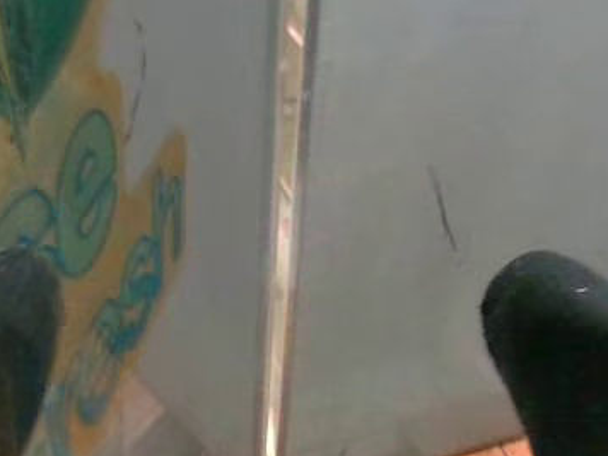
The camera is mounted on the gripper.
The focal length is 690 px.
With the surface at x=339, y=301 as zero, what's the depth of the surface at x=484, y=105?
-0.079 metres.
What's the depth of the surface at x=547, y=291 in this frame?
0.092 metres.
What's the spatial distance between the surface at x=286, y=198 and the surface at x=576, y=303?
0.425 metres.
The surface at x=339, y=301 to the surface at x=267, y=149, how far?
0.177 metres.
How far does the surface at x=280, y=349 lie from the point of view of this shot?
0.615 metres.
